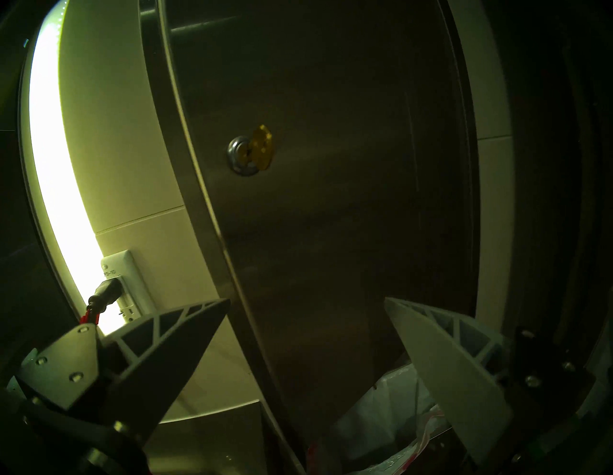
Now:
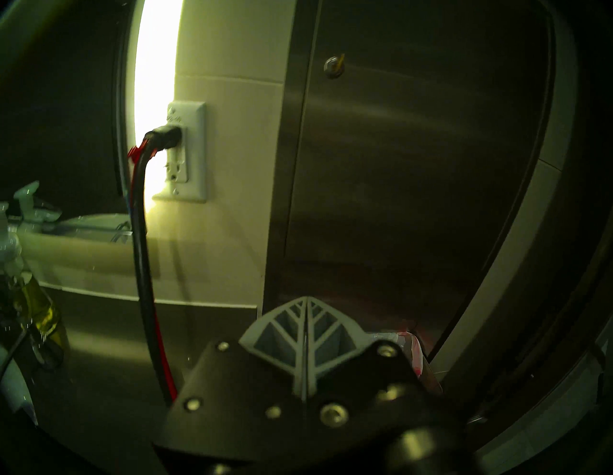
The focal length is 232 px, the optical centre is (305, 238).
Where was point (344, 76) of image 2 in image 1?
[235, 175]
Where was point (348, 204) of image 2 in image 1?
[296, 277]
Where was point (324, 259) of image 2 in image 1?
[300, 334]
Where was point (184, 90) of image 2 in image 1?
[107, 245]
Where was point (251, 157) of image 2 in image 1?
[188, 277]
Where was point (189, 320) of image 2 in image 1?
[202, 432]
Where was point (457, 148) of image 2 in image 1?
[375, 182]
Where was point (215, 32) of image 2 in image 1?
[109, 186]
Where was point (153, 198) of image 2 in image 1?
hidden
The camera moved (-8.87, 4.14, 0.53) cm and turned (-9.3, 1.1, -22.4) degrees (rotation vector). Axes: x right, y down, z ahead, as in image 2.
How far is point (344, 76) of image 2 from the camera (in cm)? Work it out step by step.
Same point in image 1: (235, 175)
Lens distortion: too large to triangulate
Depth by eye ≈ 24.5 cm
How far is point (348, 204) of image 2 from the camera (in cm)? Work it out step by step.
Same point in image 1: (296, 277)
Lens distortion: small
With the camera's turn undone = (296, 277) rotated by (9.3, -1.1, 22.4) degrees = (285, 233)
Parallax in x = 285 − 348 = -63 px
Pixels from centre = 285 − 305 = -20 px
Depth = (focal length × move right − pixels from centre × move ahead) ÷ parallax = (232 × (-8.87) − (-20) × 0.53) ÷ (-63) = (-2057.84 − (-10.6)) ÷ (-63) = -2047.24 ÷ (-63) = 32.5 cm
